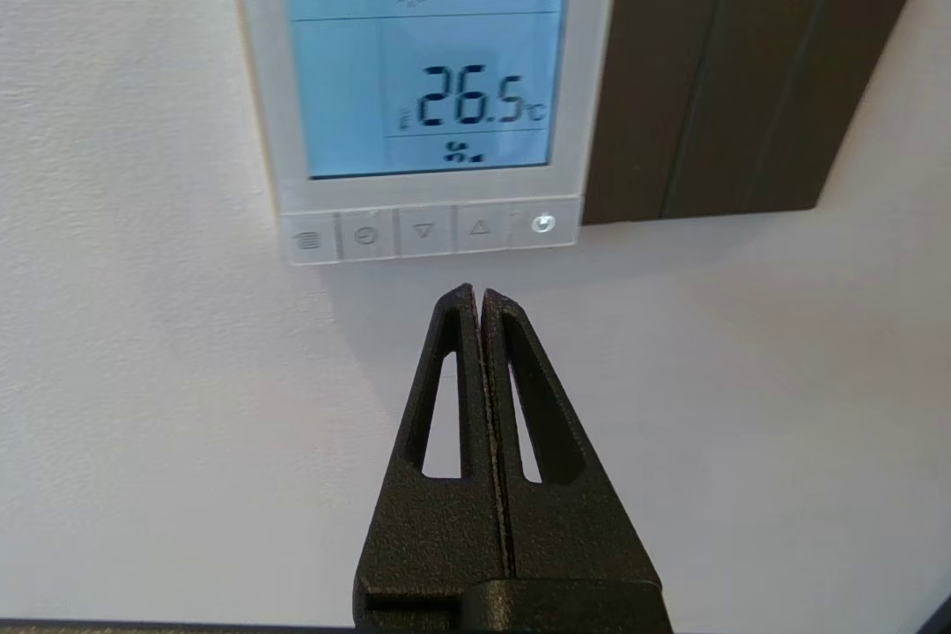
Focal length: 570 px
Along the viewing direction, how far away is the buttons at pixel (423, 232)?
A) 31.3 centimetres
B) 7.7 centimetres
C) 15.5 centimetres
C) 15.5 centimetres

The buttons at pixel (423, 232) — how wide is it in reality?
1.4 centimetres

